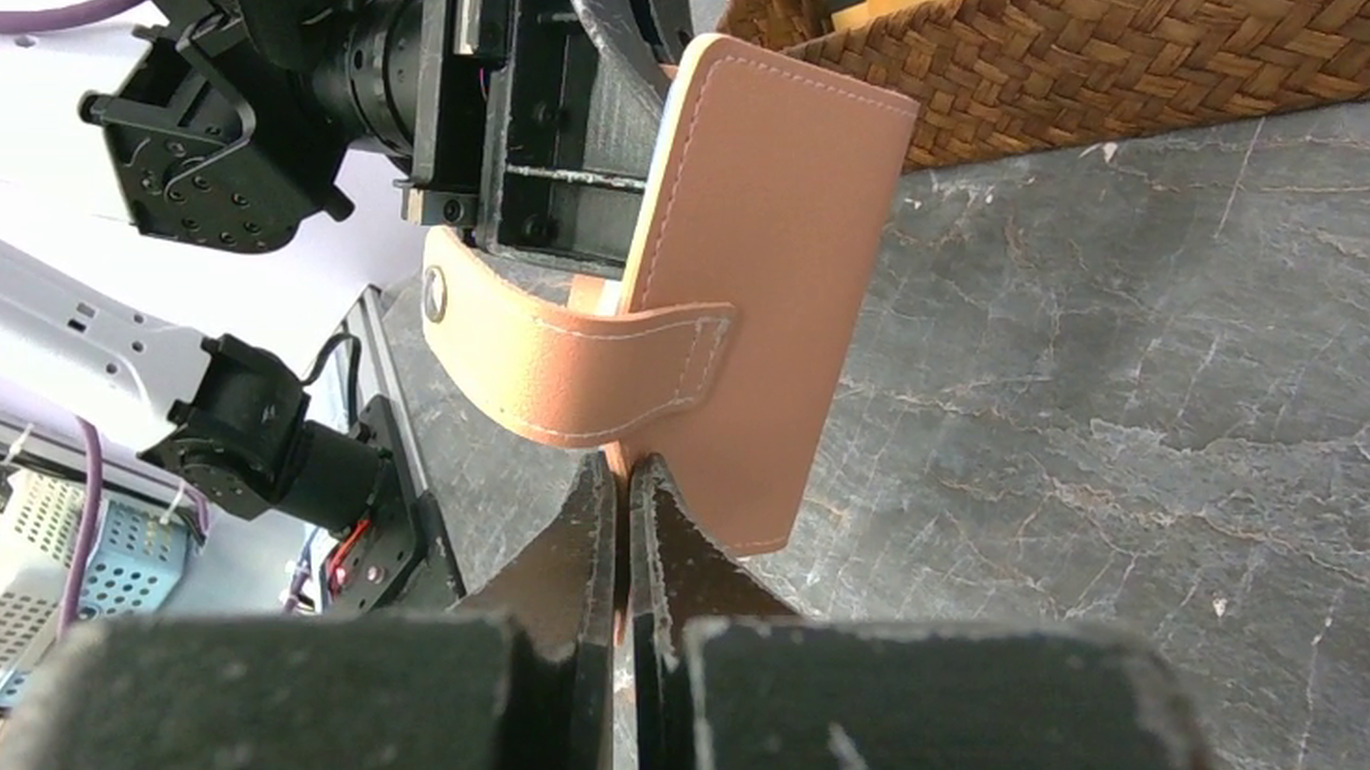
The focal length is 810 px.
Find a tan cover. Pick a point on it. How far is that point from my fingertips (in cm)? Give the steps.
Where the fingertips would meet: at (626, 468), depth: about 15.0 cm
Tan cover: at (690, 375), depth: about 12.9 cm
Ahead = object depth - fingertip depth = 12.9 - 15.0 = -2.1 cm
Right of the fingertips: about 1.0 cm
Down from the fingertips: about -1.7 cm
Straight-line distance = sqrt(ahead^2 + right^2 + down^2) = sqrt((-2.1)^2 + 1.0^2 + (-1.7)^2) = 2.9 cm
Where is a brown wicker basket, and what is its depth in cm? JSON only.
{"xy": [1195, 25], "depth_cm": 22.5}
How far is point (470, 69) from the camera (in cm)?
21.6
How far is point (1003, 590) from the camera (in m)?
0.236
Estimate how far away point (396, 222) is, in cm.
78.5
